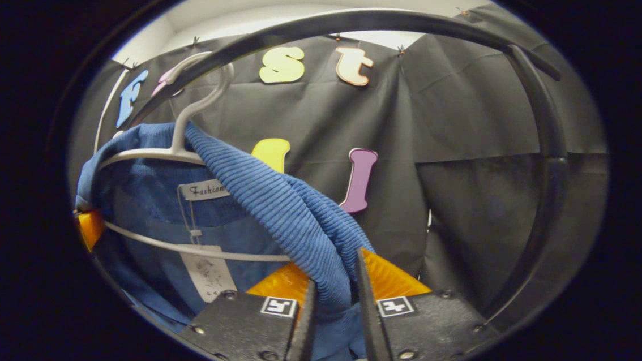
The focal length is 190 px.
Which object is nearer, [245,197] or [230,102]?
[245,197]

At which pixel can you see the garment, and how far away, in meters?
(279, 204), 0.108 meters

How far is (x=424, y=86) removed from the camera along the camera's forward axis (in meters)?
0.626

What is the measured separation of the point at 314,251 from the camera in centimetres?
10.6

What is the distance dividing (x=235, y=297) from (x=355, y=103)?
0.792m

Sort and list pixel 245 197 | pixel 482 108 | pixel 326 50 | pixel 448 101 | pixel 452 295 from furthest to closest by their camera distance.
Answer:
pixel 326 50 > pixel 448 101 > pixel 482 108 > pixel 245 197 > pixel 452 295

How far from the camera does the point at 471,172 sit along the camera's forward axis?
44.4cm

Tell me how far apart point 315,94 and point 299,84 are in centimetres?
8.3

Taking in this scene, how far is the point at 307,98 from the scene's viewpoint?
65.8 cm

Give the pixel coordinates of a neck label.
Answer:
[203, 190]

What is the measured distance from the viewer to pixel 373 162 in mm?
705

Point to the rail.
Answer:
(370, 20)

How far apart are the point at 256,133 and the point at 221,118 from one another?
0.533 ft

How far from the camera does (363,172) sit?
69.5cm

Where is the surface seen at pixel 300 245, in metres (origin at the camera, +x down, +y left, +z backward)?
(0.045, 0.013, -0.102)

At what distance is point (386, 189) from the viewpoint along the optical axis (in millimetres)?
711

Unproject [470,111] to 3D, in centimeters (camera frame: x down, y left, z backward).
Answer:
(-27.2, -50.5, -41.6)

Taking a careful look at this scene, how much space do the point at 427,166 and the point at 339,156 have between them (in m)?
0.368

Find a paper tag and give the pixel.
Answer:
[207, 272]

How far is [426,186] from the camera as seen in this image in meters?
0.675

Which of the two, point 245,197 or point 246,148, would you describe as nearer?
point 245,197
